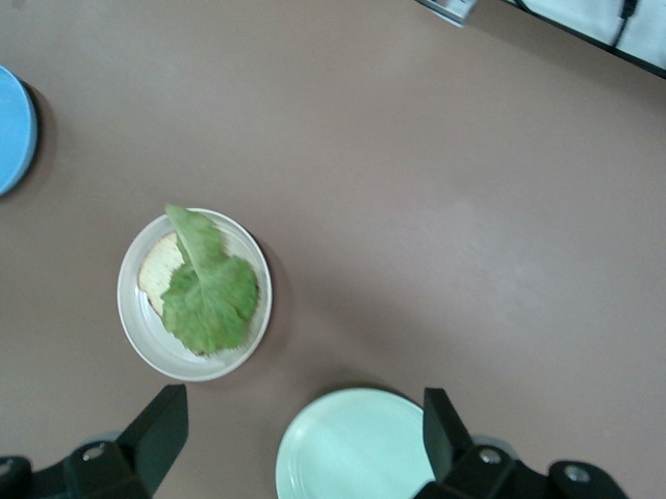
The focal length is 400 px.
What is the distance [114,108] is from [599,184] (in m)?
0.59

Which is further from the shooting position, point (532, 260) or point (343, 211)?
point (343, 211)

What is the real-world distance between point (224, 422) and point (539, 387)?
353mm

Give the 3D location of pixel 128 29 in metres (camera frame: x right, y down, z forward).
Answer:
(-0.279, -0.298, 0.536)

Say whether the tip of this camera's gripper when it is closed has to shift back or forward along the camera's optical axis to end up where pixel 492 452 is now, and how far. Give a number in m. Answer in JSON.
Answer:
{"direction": "back", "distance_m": 0.060}

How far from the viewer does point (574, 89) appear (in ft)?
1.36

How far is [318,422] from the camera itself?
437 mm

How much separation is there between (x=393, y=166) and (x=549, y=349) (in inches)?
9.88

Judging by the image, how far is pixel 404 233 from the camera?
44.3 centimetres

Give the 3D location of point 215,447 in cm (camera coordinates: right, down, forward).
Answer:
(-14.3, 23.4, 47.7)

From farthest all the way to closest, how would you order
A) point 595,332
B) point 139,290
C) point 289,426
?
point 139,290, point 289,426, point 595,332

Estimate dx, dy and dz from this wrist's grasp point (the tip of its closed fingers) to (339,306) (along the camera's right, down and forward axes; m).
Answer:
(0.015, 0.002, 0.290)

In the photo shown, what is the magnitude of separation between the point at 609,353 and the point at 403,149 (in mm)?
296

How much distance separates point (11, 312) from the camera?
0.55 metres

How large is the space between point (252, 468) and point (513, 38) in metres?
0.56

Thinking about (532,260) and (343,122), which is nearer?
(532,260)

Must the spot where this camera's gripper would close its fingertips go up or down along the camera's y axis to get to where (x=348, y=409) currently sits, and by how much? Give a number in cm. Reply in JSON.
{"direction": "down", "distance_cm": 11.0}

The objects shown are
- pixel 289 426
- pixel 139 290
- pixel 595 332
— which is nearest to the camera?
pixel 595 332

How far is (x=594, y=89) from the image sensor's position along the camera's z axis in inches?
16.13

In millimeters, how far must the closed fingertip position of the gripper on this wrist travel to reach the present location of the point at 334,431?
306

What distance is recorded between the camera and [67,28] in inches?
21.96

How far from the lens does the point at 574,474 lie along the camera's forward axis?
0.311ft

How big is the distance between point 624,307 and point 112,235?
59.6 centimetres

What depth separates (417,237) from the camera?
1.444 feet

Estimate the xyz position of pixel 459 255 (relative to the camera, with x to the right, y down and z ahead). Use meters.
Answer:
(0.132, 0.004, 0.430)

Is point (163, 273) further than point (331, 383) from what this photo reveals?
Yes

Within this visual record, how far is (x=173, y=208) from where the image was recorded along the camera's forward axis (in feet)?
1.48
